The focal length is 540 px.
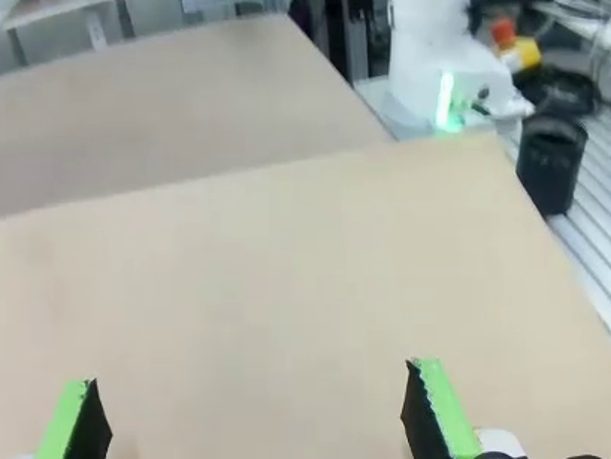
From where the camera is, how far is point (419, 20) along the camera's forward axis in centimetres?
66.1

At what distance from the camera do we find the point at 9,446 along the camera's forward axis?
0.543 feet

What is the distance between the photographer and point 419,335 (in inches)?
8.04

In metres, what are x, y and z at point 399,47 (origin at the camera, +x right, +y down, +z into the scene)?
(0.133, -0.248, 0.710)

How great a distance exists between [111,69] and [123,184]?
0.300 meters

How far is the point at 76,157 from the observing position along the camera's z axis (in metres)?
0.503

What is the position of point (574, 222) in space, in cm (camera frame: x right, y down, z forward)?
(32.1, -1.0, 59.3)

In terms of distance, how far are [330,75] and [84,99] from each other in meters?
0.299

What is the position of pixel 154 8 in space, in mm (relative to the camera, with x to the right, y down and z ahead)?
(-863, -1311, 2925)

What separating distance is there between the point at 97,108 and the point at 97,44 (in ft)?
4.033

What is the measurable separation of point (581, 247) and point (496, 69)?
0.299 metres

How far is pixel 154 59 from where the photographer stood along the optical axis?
689 millimetres

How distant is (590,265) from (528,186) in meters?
0.118

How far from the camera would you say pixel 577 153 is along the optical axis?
561 millimetres

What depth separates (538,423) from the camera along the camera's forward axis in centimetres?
17.2

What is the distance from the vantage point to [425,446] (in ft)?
0.394

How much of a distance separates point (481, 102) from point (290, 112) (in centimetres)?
33.5

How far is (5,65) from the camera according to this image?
216.8cm
